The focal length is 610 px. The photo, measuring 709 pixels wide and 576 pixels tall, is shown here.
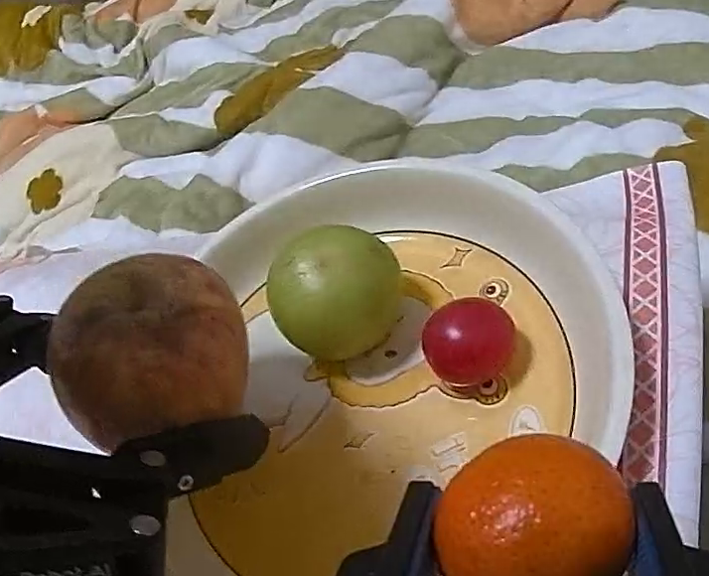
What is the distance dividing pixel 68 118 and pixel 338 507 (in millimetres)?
940

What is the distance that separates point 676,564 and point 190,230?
55.8 cm

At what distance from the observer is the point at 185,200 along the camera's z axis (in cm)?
60.4

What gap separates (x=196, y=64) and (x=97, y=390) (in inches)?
31.04

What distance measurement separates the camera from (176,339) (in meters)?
0.18

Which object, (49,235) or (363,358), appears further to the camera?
(49,235)

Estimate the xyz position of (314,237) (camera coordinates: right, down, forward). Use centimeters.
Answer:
(-1.5, -1.8, 22.6)

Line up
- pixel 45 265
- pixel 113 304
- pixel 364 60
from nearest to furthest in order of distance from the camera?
pixel 113 304 < pixel 45 265 < pixel 364 60

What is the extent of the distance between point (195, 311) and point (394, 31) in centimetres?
57.4

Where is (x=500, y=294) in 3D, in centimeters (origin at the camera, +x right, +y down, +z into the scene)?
(5.8, 0.2, 23.6)

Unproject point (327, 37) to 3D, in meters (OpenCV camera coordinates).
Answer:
(-0.054, -0.340, 0.789)

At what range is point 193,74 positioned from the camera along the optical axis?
0.84 m

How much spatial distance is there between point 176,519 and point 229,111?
23.95 inches

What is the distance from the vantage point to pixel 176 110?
801 mm

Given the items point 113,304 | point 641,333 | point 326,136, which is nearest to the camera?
point 113,304

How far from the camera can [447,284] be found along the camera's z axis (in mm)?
248

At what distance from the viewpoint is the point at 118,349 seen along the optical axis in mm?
170

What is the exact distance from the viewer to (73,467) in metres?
0.14

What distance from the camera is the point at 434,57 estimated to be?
2.170ft

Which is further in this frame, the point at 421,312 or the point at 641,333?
the point at 421,312

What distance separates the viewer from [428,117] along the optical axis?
0.64m

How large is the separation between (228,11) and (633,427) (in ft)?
3.29

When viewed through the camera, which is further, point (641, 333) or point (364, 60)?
point (364, 60)
